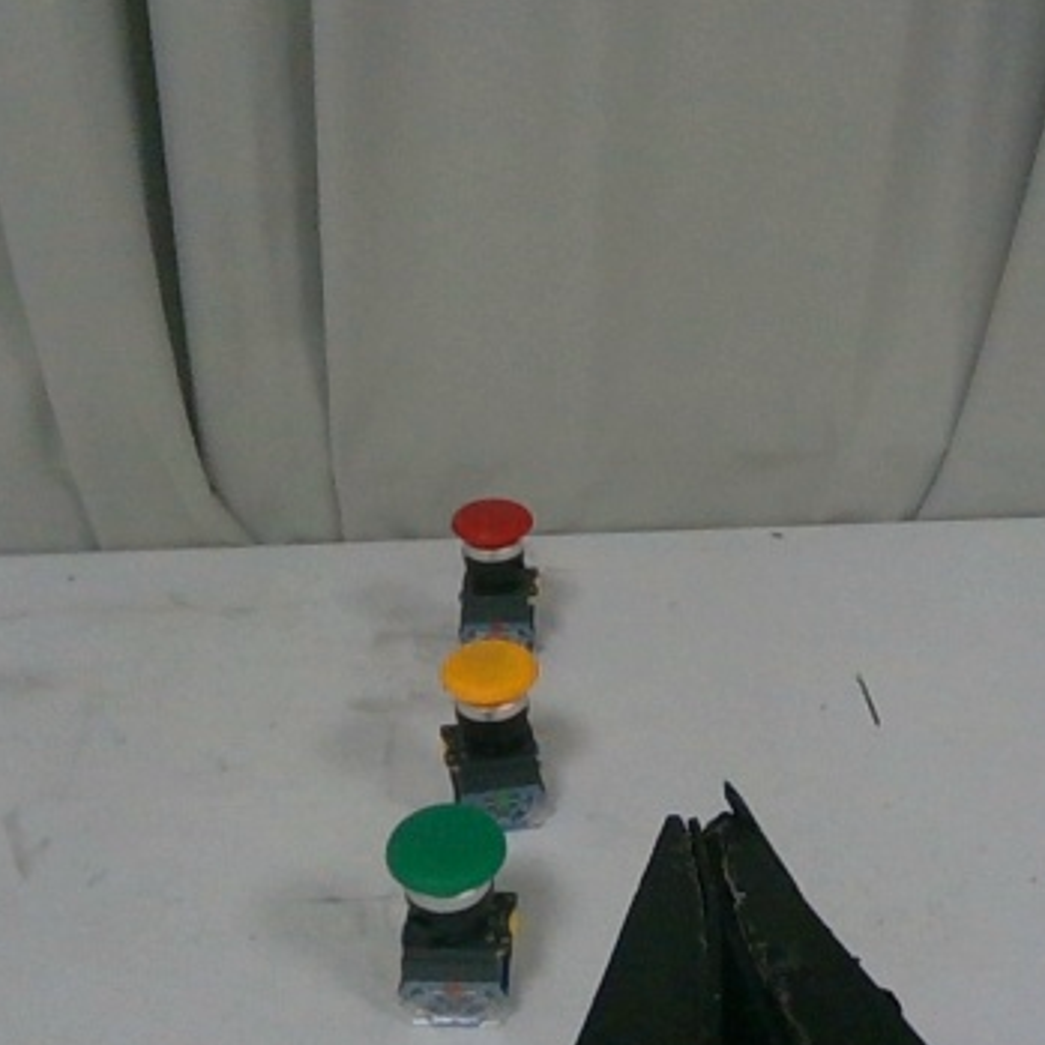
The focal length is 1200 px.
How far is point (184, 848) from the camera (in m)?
0.48
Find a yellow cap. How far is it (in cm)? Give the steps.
Location: (486, 675)
Opposite edges: (441, 672), (537, 672)
Size in the image = 537 − 441 = 96 px
True size ≈ 3.6 cm
Depth = focal length × true size ÷ size in the image = 1200 × 3.6 ÷ 96 = 45.0 cm
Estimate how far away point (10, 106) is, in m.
0.51
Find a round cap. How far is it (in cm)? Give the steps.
Location: (447, 848)
Opposite edges: (387, 850), (504, 850)
Size in the image = 504 − 387 = 117 px
True size ≈ 3.7 cm
Depth = focal length × true size ÷ size in the image = 1200 × 3.7 ÷ 117 = 37.9 cm
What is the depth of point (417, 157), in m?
0.54
